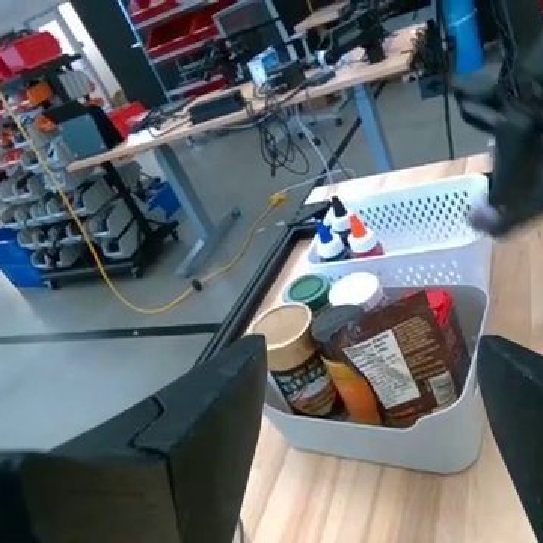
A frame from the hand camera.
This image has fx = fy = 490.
left or right from the gripper to the blue cap at (325, 236): Left.
distance, fingertips to the small red-labelled bottle at (362, 240): 401 millimeters.
the blue cap at (325, 236) approach depth from the gripper tips: 411 millimeters.
